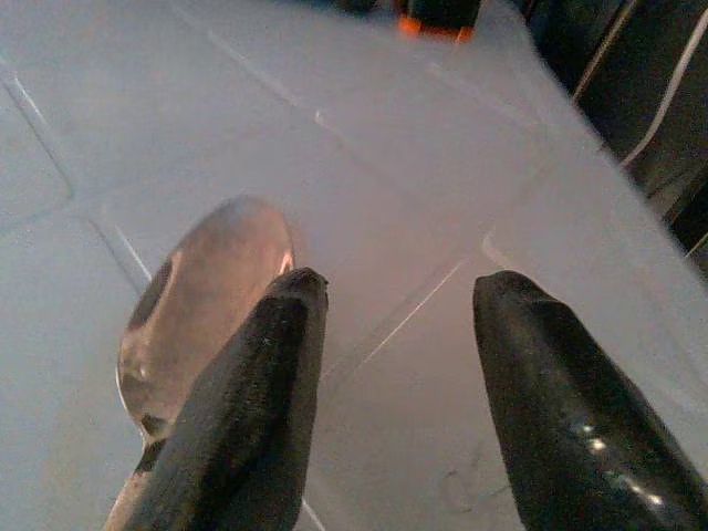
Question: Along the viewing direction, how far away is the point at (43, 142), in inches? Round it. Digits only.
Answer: 7

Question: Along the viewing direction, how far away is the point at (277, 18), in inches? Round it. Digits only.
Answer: 13

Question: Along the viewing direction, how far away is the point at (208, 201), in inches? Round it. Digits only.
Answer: 7

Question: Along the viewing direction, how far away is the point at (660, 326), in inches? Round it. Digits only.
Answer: 6

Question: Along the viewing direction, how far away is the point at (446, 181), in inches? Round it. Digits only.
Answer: 8

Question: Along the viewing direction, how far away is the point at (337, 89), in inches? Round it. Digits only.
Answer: 10

